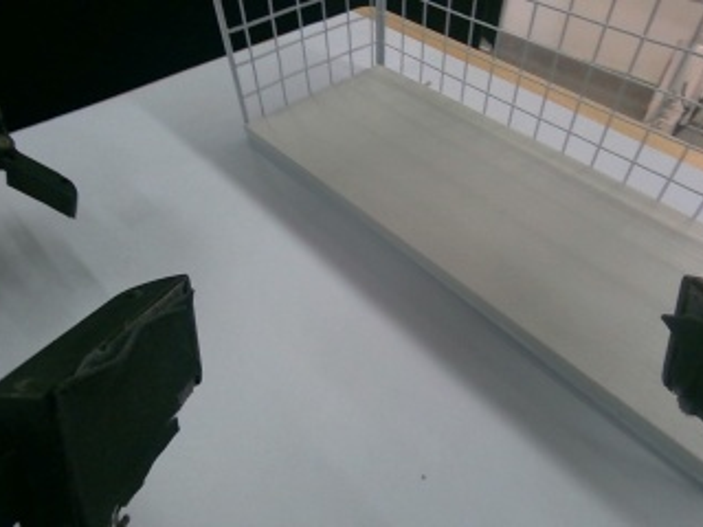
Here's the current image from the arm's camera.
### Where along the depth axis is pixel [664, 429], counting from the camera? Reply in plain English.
It's roughly 21.1 cm from the lens.

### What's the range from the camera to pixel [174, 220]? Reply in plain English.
34.9 cm from the camera.

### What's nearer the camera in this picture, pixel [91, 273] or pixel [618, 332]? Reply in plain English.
I'd say pixel [618, 332].

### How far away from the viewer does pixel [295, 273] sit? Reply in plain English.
30.9 cm, roughly.

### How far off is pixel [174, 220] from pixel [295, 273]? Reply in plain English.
About 10.5 cm.

